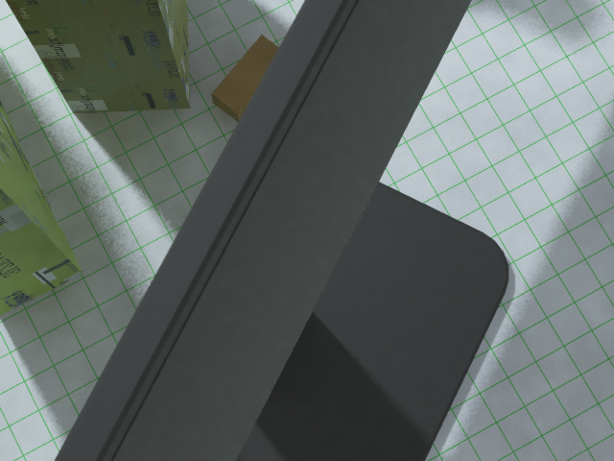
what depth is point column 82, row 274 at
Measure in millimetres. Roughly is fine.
678
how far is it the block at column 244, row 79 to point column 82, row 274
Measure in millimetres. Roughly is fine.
142
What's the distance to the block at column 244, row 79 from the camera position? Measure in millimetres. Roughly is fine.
687
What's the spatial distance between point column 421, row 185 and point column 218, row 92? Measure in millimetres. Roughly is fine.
126
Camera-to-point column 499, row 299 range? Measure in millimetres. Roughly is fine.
665
